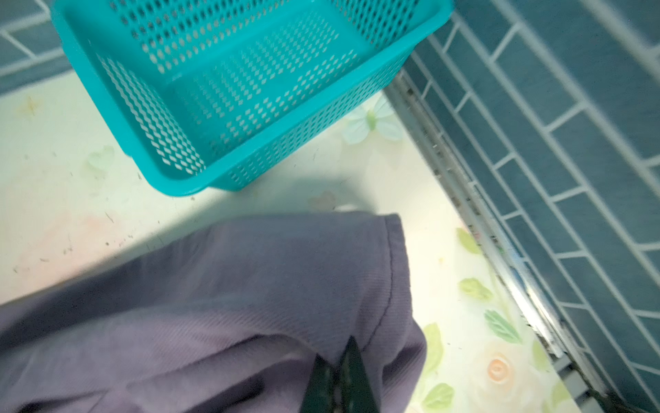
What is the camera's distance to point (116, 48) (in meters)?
0.269

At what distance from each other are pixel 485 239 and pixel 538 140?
12.8 centimetres

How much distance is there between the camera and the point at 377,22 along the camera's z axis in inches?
12.78

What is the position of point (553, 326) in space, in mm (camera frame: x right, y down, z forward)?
(310, 149, 322)

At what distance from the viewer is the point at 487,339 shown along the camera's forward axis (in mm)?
269

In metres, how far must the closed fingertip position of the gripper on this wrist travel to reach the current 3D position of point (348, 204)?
0.217

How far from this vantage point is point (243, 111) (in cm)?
32.4

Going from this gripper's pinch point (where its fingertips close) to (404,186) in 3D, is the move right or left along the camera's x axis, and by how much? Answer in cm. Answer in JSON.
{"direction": "right", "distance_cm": 9.7}

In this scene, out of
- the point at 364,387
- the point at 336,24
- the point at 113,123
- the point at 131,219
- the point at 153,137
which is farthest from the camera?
the point at 336,24

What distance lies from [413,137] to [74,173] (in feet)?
1.504

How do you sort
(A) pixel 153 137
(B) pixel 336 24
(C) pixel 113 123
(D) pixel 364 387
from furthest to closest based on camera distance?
(B) pixel 336 24, (A) pixel 153 137, (C) pixel 113 123, (D) pixel 364 387

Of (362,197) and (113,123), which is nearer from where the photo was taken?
(113,123)

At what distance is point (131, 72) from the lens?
0.905 feet

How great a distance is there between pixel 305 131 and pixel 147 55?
0.228m

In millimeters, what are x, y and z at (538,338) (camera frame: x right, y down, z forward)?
(262, 149, 293)

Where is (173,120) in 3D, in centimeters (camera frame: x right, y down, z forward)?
(-20.0, -10.7, 29.1)

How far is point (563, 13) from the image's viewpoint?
0.625ft

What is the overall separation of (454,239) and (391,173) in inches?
4.43

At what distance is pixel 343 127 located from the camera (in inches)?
13.05

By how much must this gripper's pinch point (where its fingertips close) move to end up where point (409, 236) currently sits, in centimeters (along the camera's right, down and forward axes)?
(9.8, -2.1, 20.0)

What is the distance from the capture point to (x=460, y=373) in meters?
0.259

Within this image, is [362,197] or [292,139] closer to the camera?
[292,139]

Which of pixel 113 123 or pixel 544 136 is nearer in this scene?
pixel 113 123

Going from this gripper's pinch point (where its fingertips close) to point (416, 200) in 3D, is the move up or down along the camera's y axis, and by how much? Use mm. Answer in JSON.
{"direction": "up", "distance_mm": 65}

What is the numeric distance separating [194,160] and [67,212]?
0.596ft

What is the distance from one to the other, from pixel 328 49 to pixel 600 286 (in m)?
0.445

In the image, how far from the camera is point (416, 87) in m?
0.393
